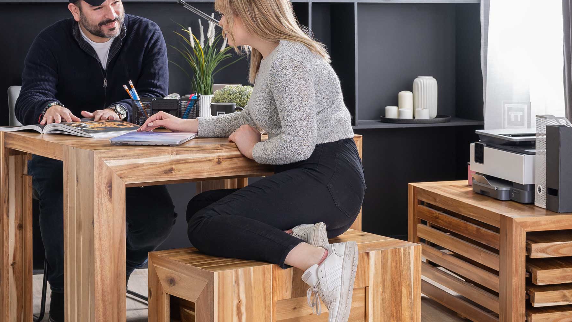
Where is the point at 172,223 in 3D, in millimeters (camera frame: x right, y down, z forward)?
(-405, 223, 2737)

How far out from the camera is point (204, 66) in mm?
3433

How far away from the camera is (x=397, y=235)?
4.00 m

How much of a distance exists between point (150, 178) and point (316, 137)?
0.43m

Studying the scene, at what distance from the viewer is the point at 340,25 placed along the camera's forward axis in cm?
372

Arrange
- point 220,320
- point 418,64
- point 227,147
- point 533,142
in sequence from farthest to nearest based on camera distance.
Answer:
point 418,64 → point 533,142 → point 227,147 → point 220,320

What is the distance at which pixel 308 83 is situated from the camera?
1.88 m

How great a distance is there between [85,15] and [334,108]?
1198mm

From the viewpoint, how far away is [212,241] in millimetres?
1797

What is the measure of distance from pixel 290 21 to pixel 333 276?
0.74 m

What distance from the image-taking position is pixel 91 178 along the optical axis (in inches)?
71.7

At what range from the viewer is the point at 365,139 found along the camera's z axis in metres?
3.92

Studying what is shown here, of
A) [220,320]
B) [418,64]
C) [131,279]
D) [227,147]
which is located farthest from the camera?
[418,64]

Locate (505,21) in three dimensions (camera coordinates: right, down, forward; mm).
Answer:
(986, -630, 3390)

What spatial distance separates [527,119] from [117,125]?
1.86m

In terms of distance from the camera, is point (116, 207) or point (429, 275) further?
point (429, 275)

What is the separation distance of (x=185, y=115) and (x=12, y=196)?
1.92ft

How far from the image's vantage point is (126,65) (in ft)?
9.29

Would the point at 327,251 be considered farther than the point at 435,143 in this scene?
No

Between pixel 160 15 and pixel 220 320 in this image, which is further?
pixel 160 15

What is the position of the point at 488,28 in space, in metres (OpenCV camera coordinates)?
(0.95, -0.62, 3.53)

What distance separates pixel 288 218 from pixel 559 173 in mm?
955

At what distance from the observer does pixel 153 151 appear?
189cm
